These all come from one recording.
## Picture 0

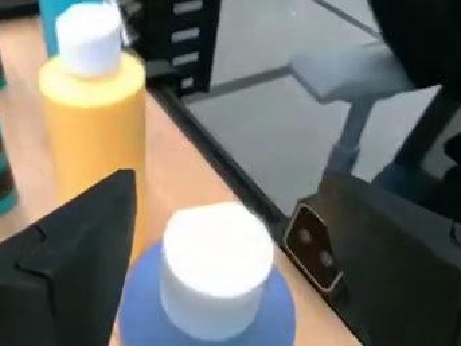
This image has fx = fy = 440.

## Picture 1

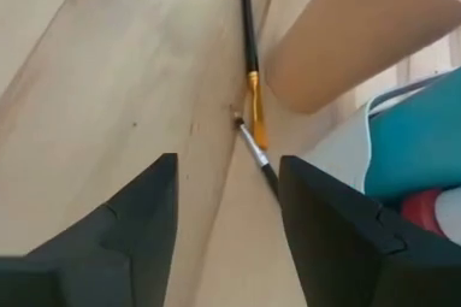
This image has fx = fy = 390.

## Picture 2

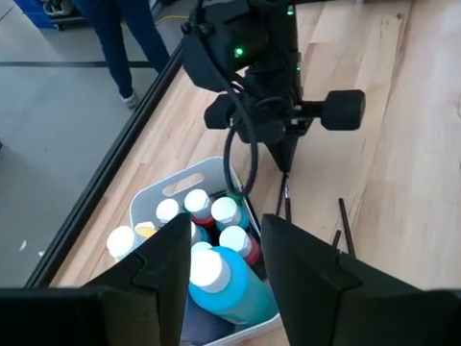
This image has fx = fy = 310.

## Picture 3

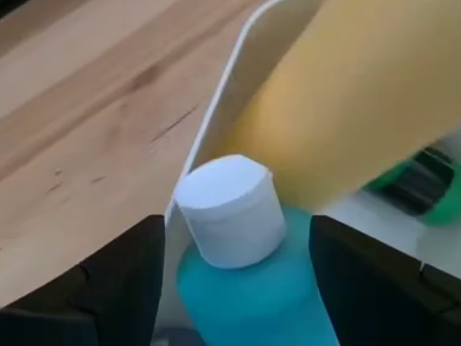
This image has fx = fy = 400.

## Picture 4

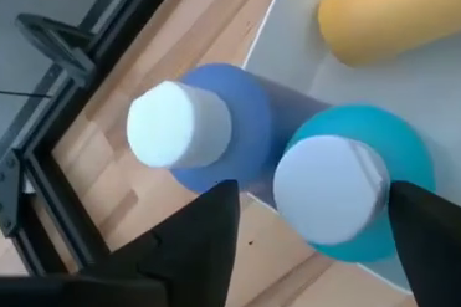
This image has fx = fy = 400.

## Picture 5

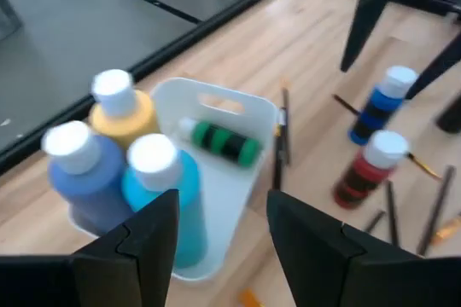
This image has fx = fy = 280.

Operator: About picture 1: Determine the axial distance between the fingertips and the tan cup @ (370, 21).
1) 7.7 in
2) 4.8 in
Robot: 2)
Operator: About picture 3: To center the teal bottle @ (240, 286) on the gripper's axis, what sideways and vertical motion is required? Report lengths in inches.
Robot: Left 0.0 in; down 0.5 in.
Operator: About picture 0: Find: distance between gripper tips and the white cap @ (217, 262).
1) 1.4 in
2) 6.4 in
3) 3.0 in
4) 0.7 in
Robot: 4)
